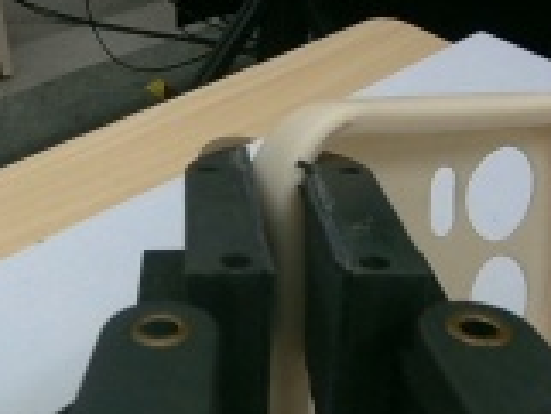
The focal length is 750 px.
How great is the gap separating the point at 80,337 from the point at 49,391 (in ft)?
0.104

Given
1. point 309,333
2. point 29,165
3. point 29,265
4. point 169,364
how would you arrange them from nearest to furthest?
1. point 169,364
2. point 309,333
3. point 29,265
4. point 29,165

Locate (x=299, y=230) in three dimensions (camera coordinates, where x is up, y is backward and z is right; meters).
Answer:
(-0.003, -0.103, 0.003)

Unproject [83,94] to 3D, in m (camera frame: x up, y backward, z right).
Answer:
(0.266, -1.708, -0.453)

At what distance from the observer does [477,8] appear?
1.265 metres

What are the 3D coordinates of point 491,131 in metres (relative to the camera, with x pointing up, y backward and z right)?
(0.016, -0.162, 0.045)

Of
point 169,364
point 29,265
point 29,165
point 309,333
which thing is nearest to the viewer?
point 169,364

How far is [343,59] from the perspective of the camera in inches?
23.68

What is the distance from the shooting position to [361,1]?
1441mm

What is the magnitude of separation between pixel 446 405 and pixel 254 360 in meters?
0.023

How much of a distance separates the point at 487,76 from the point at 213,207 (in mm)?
490

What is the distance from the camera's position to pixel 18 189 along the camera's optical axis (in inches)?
17.85

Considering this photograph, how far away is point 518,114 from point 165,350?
0.109 m

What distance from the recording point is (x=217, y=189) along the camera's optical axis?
101mm

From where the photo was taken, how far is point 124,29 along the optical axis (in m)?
1.919

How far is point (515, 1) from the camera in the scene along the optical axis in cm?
120.7

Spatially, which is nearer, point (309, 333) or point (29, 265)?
point (309, 333)

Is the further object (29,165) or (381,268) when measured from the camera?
(29,165)

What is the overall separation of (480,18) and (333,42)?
73.8 cm

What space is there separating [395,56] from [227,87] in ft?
0.477

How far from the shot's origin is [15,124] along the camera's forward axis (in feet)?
5.271

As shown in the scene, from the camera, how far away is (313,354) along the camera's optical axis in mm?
93
